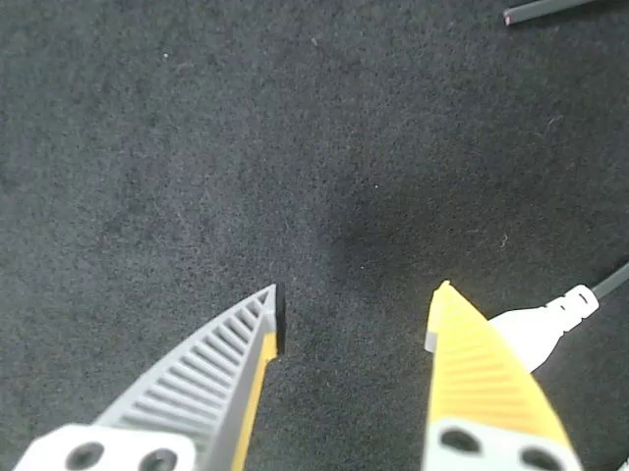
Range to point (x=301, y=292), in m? 0.156 meters
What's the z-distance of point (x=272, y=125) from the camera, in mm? 142 millimeters
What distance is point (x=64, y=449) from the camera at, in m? 0.070 meters
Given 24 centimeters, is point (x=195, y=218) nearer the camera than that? yes
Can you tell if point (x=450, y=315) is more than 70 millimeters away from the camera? yes
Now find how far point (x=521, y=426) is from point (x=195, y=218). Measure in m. 0.111 meters
